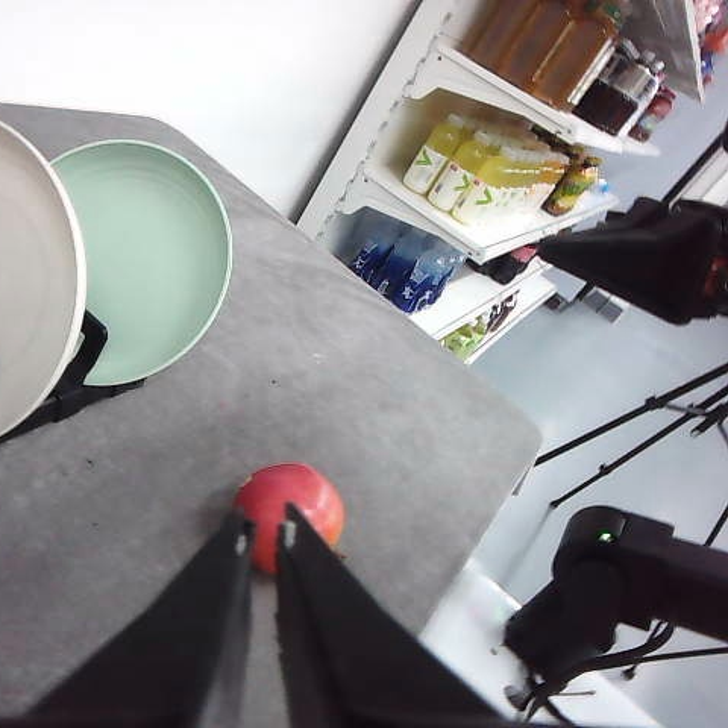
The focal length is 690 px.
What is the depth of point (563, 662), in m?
0.526
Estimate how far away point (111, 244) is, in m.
0.580
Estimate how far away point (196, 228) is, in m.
0.560
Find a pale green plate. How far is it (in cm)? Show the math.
Pixel: (150, 216)
Endpoints: (134, 141), (166, 365)
Size in pixels = √((166 − 134)² + (365 − 141)²) = 226 px
Actual size ≈ 18.8 cm
Depth = focal length × actual size / size in pixels = 690 × 18.8 / 226 = 57.4 cm
